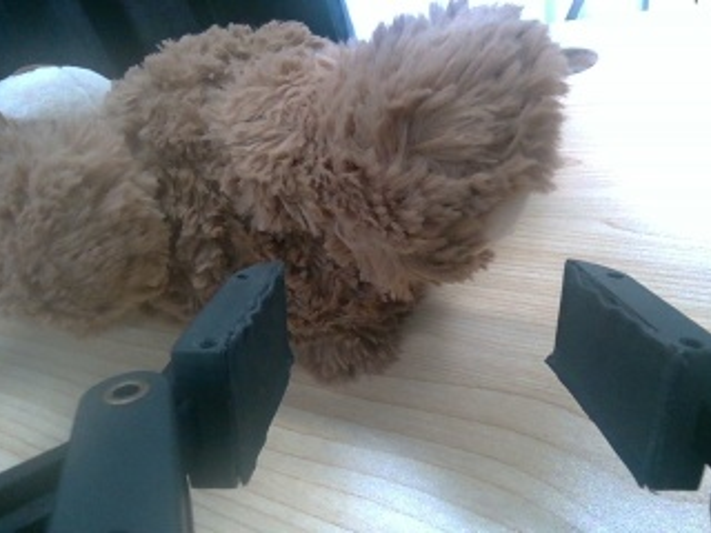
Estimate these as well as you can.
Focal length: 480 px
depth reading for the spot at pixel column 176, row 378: 2.7 inches.
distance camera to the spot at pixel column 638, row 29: 13.9 inches.
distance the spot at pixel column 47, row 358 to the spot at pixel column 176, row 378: 9.6 inches.
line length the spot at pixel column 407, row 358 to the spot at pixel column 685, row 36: 12.5 inches.
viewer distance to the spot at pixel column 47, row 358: 10.5 inches.
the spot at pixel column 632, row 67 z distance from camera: 12.4 inches.
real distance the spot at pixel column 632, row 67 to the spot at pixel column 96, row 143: 12.9 inches.
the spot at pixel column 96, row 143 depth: 5.6 inches.
